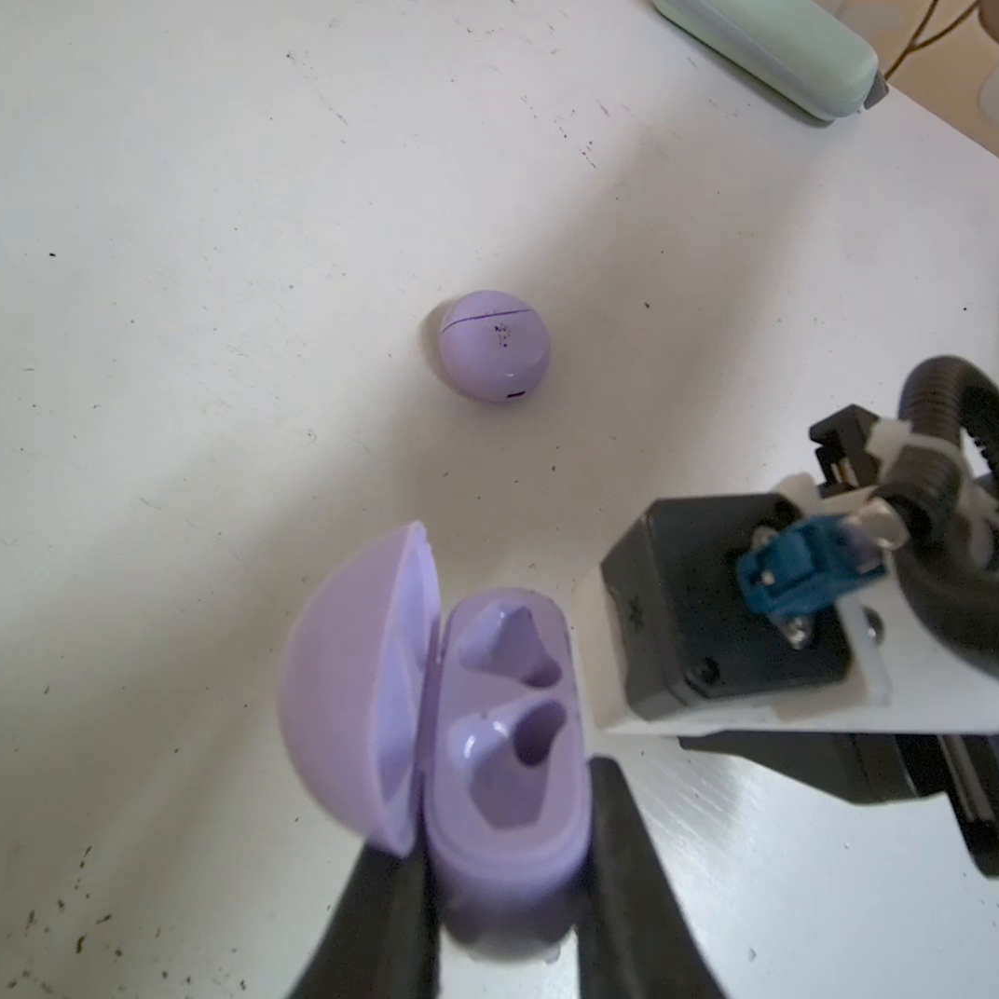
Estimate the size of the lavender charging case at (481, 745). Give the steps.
Actual size ≈ 4.6 cm
Edges: (319, 589), (587, 847)
Apparent size = √((587 − 319)² + (847 − 589)²) = 372 px
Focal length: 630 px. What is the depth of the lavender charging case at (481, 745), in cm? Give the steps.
Depth = focal length × actual size ÷ apparent size = 630 × 4.6 ÷ 372 = 7.8 cm
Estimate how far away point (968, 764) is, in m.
0.136
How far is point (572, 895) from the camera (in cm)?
6.9
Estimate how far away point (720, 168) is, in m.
0.413
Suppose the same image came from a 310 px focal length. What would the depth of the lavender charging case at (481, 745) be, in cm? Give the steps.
Depth = focal length × actual size ÷ apparent size = 310 × 4.6 ÷ 372 = 3.8 cm
